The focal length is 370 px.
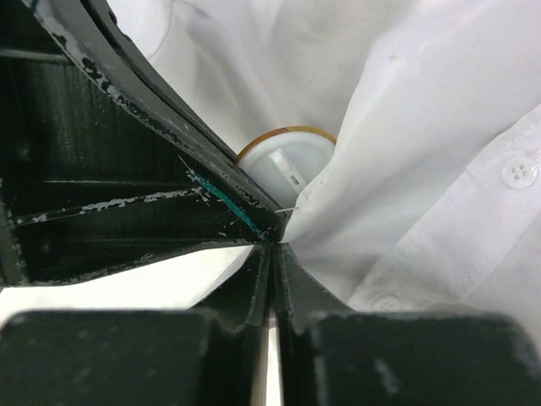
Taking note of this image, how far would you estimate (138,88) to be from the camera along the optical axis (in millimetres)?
90

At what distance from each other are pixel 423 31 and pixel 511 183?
2.59 inches

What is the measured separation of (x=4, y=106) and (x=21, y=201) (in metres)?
0.02

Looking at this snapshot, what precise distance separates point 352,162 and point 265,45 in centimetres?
8.9

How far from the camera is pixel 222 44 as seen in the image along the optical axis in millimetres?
192

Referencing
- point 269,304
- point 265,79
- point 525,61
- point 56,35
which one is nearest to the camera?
point 56,35

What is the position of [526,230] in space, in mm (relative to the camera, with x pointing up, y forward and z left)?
(-10, 134, -95)

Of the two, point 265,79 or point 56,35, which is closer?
point 56,35

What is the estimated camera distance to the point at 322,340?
0.03 meters

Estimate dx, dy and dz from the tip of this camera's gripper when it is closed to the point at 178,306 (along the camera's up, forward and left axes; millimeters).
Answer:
(-35, 34, 46)

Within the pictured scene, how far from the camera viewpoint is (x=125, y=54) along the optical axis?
0.10m

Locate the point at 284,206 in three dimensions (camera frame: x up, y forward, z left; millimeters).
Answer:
(-1, 134, -5)

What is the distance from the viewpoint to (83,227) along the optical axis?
0.10 m

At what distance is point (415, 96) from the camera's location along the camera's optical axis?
5.25 inches

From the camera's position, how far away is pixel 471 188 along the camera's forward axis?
0.446 feet

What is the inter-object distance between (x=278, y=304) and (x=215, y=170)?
1.76 inches

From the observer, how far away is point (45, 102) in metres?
0.08

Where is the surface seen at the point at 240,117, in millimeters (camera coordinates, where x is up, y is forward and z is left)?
(43, 184, 15)

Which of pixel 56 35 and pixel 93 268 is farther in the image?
pixel 93 268

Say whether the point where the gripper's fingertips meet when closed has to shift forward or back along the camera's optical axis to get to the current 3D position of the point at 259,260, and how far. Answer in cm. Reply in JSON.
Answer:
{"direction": "back", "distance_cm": 3.4}

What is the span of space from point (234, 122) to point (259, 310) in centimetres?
12.6

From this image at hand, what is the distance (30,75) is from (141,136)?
0.086 feet

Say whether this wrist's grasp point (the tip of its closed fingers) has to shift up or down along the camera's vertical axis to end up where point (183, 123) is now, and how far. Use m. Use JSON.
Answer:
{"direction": "up", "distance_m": 0.040}

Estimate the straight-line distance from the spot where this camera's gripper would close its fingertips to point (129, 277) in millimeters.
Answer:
89

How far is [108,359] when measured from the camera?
0.104 feet

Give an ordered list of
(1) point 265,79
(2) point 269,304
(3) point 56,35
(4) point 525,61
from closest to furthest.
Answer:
(3) point 56,35, (2) point 269,304, (4) point 525,61, (1) point 265,79
